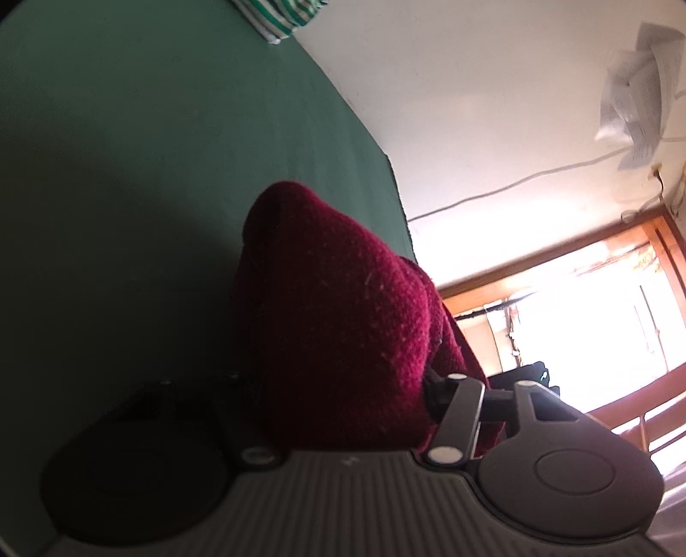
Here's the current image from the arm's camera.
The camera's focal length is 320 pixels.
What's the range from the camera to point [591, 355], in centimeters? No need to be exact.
204 centimeters

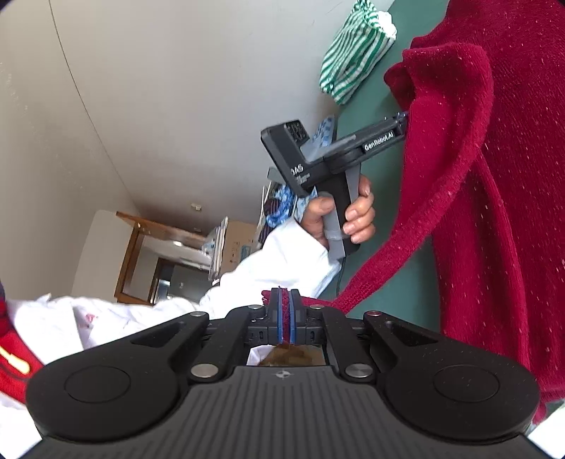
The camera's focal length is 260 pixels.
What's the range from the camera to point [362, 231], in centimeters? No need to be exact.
32 centimeters

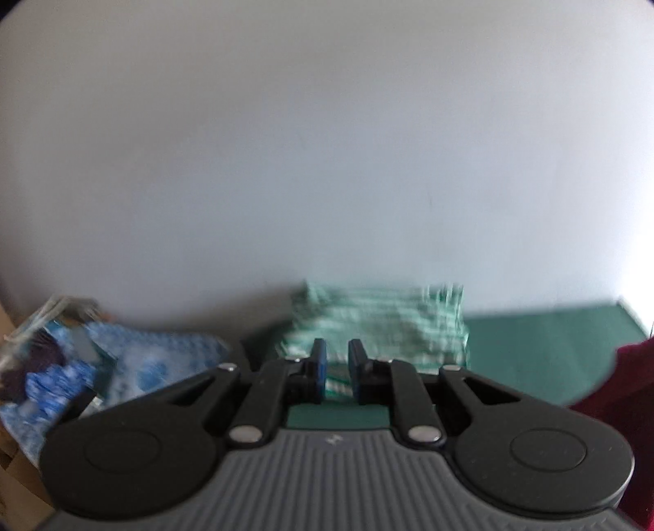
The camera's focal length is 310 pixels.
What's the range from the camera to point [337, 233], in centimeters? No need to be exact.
46 centimeters

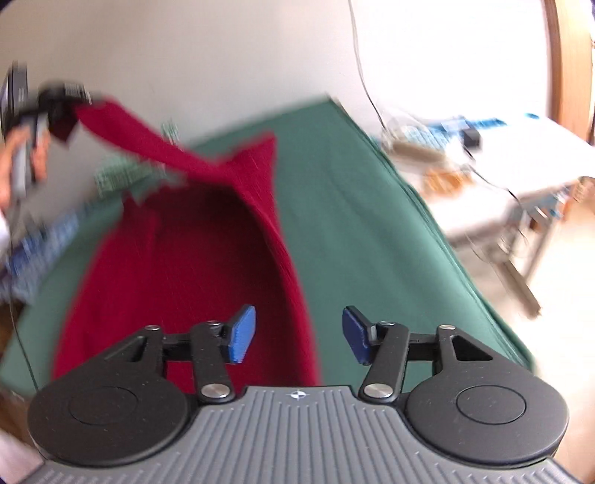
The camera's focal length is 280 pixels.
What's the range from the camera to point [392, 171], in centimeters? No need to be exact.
40 centimeters

